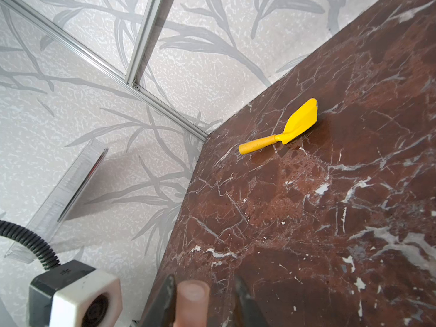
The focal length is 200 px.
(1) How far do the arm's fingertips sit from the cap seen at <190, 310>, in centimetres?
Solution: Roughly 1.1 cm.
